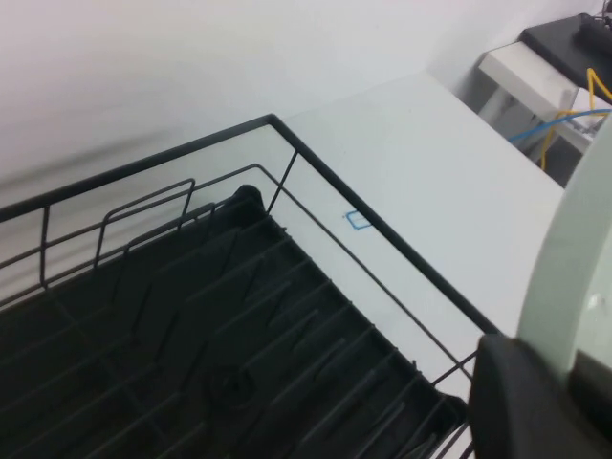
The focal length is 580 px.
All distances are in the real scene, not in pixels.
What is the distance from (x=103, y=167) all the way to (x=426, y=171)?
1.421 ft

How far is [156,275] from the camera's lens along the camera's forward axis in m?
0.522

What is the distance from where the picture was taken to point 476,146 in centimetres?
89.1

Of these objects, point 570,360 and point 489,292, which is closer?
point 570,360

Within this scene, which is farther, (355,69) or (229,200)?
(355,69)

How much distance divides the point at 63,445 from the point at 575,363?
398 millimetres

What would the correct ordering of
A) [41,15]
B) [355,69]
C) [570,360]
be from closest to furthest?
1. [570,360]
2. [41,15]
3. [355,69]

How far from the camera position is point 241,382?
1.585 ft

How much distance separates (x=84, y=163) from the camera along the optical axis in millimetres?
546

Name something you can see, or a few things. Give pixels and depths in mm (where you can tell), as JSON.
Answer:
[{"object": "blue-outlined label", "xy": [359, 218]}, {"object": "plate", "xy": [574, 269], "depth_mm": 99}, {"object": "counter", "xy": [430, 172], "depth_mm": 804}, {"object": "rack", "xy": [192, 316], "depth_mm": 510}]

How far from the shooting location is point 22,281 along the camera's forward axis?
19.12 inches

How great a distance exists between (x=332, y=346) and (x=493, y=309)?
0.806 ft

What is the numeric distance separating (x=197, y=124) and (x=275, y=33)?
0.127 metres

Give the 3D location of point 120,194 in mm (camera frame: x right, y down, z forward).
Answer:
(-181, -48, 580)

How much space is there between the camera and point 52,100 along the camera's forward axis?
0.465 metres

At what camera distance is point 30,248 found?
0.503 meters

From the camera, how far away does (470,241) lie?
0.741 meters

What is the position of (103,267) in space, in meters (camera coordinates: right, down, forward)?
(-0.174, 0.022, 0.511)
